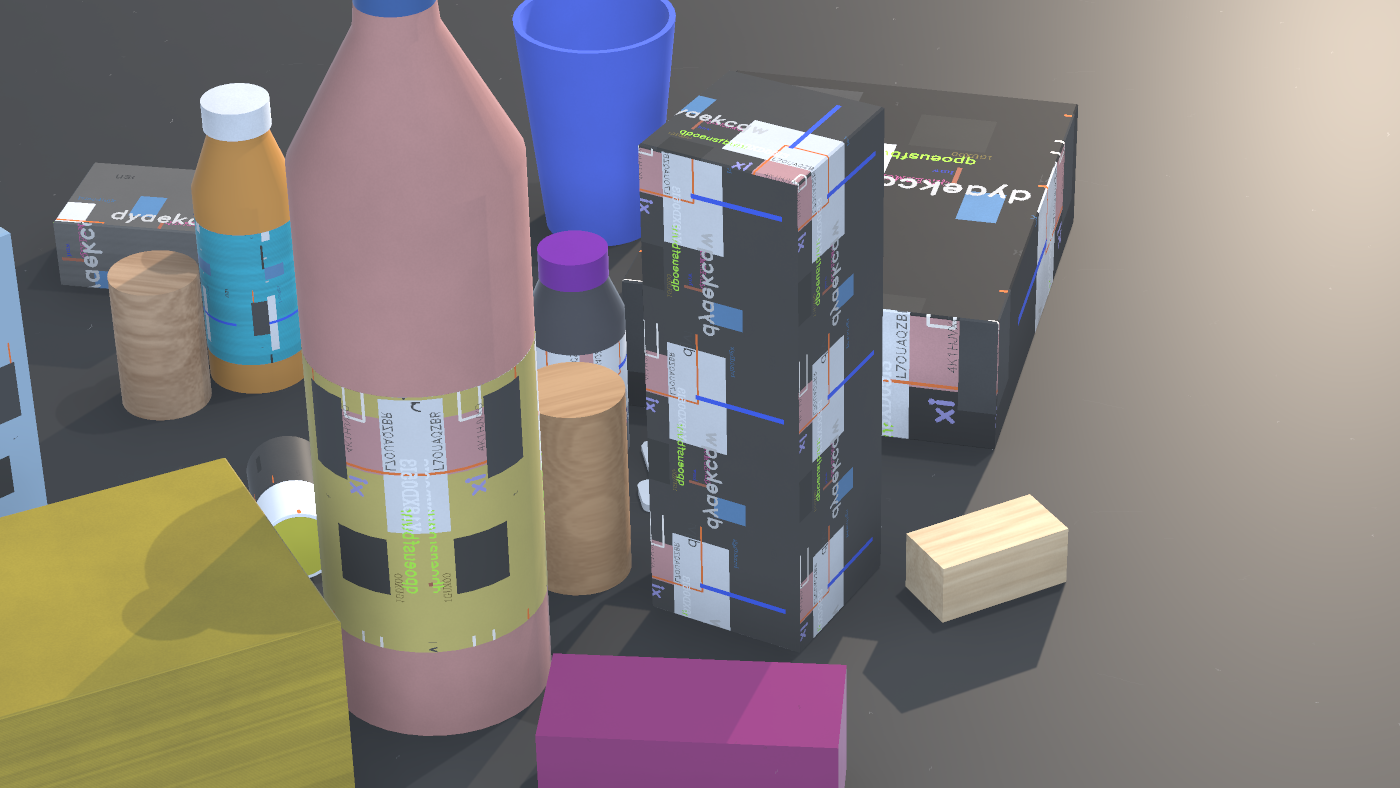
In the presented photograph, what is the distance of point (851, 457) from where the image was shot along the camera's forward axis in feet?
4.775

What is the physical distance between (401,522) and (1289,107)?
2.183ft

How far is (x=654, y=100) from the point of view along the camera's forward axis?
1709 mm

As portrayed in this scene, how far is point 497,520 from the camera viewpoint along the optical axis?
1378 millimetres

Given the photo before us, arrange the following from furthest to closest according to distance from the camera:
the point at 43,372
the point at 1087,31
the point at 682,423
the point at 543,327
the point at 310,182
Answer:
the point at 1087,31 > the point at 43,372 > the point at 543,327 > the point at 682,423 > the point at 310,182

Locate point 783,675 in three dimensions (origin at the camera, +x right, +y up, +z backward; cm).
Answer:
(3.1, -10.5, -136.5)

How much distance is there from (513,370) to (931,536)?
21.8 cm

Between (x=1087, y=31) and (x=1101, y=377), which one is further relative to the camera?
(x=1087, y=31)

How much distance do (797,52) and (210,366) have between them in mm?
417

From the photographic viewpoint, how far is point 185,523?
138.6 centimetres

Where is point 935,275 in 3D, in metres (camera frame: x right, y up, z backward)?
(0.102, 0.052, -1.586)

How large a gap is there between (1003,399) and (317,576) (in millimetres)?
311

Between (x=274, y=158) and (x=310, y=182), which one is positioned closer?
(x=310, y=182)

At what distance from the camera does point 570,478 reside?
1.468m

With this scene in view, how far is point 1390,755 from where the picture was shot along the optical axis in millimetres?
1397

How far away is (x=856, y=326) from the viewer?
1.427 meters

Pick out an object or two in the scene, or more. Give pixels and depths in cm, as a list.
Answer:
- bottle (245, 245): 159.6 cm
- cup (594, 105): 169.5 cm

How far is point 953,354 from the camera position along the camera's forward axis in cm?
156.5
